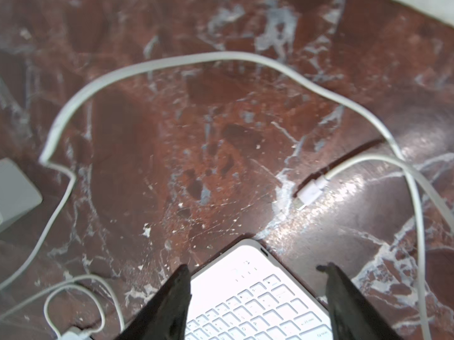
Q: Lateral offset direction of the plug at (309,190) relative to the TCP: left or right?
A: right
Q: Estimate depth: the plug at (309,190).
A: 14.1cm
